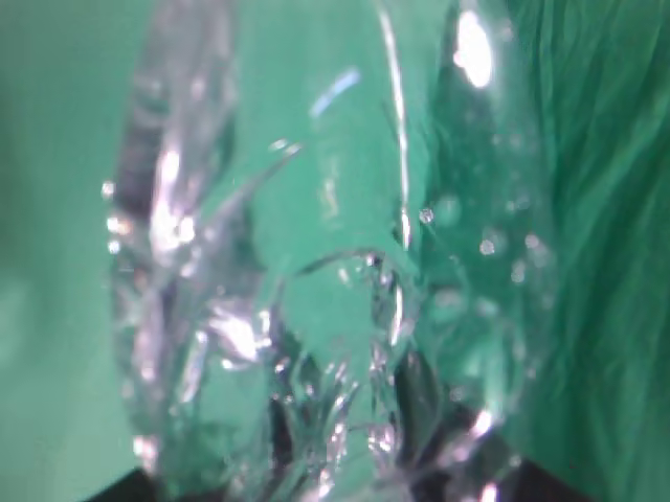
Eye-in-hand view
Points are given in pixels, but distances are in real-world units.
[request] Can you measure point 655,130 to point 3,110? Tell me briefly.
[reply] Around 344 millimeters, point to point.
[request] If you stretched a string from point 132,464 straight to point 8,396, how long would it be? Tell me briefly.
[reply] Approximately 71 millimeters.
[request] What's the range from the camera to point 8,396? Tell me briefly.
[reply] The camera is 169 millimeters from point 8,396.
[request] As seen in the photo, which lies farther from the camera: point 132,464 or point 565,190? Tell me briefly.
[reply] Point 565,190 is more distant.
